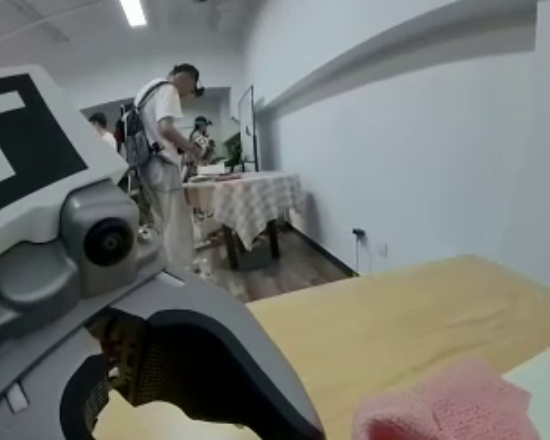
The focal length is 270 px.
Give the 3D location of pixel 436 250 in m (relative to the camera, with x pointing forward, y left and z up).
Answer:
(1.066, -0.696, -0.099)

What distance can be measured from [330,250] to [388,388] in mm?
2213

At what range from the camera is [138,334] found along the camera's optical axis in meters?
0.114

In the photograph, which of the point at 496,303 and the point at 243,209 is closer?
the point at 496,303

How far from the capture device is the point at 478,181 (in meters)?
0.837

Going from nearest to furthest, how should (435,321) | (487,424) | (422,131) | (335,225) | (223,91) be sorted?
(487,424) → (435,321) → (422,131) → (335,225) → (223,91)

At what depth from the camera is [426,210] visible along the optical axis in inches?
44.68

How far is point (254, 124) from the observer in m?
3.584

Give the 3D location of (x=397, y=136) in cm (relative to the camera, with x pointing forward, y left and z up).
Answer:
(131.7, -56.7, 44.2)

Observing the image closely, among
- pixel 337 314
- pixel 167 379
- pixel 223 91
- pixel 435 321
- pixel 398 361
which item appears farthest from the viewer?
pixel 223 91

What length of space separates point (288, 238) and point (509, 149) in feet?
8.455

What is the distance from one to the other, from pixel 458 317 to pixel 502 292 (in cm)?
11.6

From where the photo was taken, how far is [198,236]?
341.0cm

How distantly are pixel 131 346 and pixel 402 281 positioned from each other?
0.349 metres

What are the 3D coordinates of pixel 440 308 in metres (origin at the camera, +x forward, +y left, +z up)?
(0.278, -0.198, -0.099)

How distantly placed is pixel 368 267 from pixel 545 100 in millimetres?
1372

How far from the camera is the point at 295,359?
23.9 centimetres

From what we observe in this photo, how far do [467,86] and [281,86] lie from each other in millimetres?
2071

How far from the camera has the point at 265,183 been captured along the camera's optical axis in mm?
2152

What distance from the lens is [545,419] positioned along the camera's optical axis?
0.068 m

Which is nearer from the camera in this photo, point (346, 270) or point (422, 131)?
point (422, 131)

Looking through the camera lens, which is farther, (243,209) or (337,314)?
(243,209)

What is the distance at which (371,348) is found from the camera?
0.767 feet
